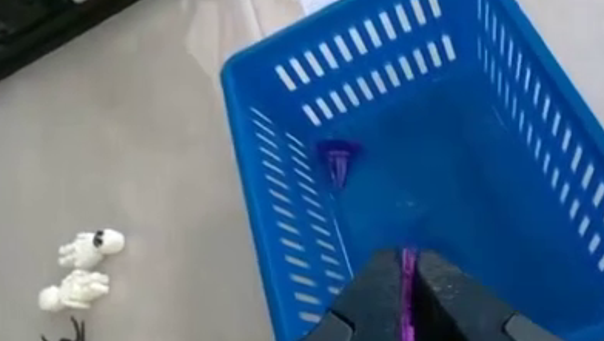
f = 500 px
What's the distance from my viewpoint to pixel column 355, row 0? (in cm)
~20.3cm
What's the distance from my viewpoint to pixel column 147, row 321? (in cm)
~24.9cm
What's the distance from my viewpoint to pixel column 490, row 249? (in cm)
~18.8cm
What's the distance from my viewpoint to pixel column 140, row 47? (in cm)
~35.3cm
